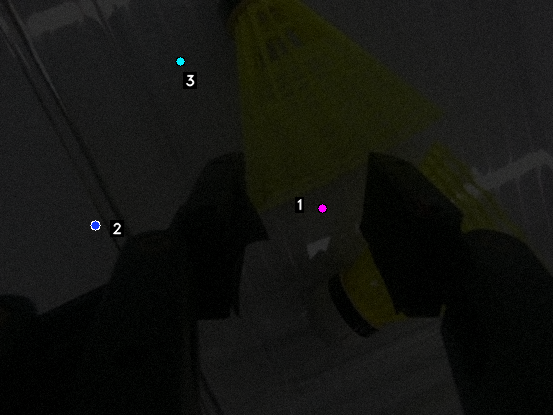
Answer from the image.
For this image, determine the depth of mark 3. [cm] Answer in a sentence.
The depth is 14 cm.
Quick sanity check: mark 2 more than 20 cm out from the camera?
nope
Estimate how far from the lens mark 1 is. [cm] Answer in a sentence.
It's roughly 16 cm from the lens.
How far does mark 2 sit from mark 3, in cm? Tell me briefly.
Roughly 7 cm in a straight line.
